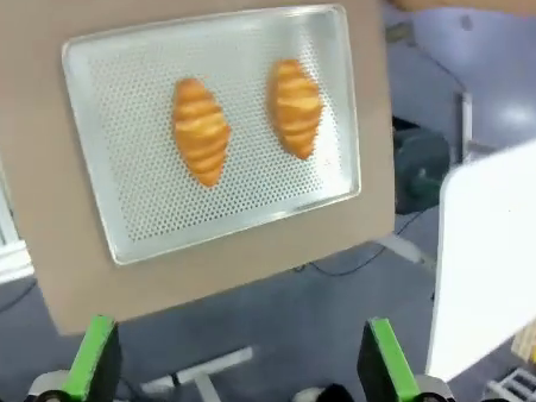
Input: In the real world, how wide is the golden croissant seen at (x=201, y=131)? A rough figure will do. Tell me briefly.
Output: The estimated width of the golden croissant seen at (x=201, y=131) is 0.07 metres.
